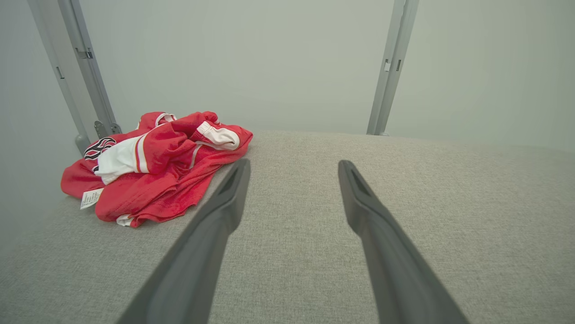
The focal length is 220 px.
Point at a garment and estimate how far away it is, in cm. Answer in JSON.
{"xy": [157, 179], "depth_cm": 26.4}
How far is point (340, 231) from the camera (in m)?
0.25
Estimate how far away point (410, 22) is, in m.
0.66
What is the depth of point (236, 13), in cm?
65.3
